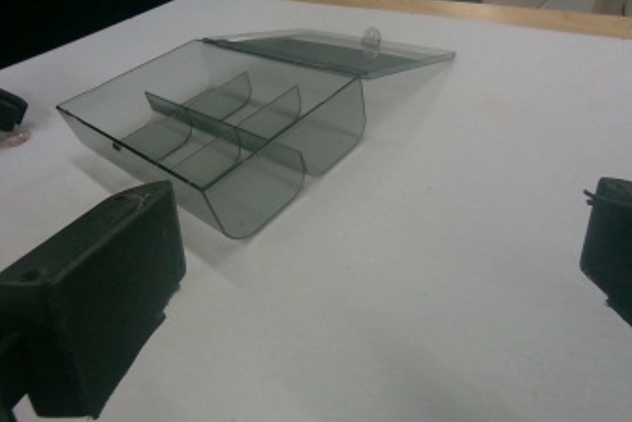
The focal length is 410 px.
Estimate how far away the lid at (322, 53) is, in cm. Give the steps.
Real span ≈ 16.9 cm
Edge pixels: (251, 53), (454, 53)
Span in pixels = 454 - 251 = 203 px
Distance = focal length × real span / span in pixels = 410 × 16.9 / 203 = 34.1 cm
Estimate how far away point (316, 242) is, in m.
0.216
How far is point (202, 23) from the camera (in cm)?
52.3
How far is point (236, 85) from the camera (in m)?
0.326
